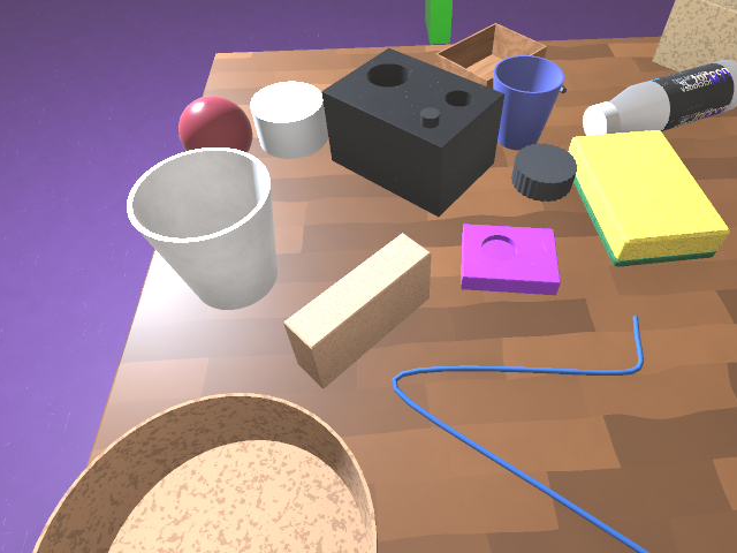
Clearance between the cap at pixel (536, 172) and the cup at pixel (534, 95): 1.3 centimeters
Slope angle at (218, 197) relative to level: 81°
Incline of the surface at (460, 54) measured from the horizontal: 90°
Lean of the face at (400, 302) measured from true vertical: 0°
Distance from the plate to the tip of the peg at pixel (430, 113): 0.8 centimeters
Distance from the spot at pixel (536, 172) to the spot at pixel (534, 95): 5.7 centimeters
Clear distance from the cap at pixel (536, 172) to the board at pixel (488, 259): 4.1 centimeters
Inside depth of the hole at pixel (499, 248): 0.5 centimeters
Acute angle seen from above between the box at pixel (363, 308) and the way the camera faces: 52°
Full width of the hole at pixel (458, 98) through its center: 2.0 centimeters
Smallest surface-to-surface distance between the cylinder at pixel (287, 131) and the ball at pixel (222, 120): 0.4 centimeters
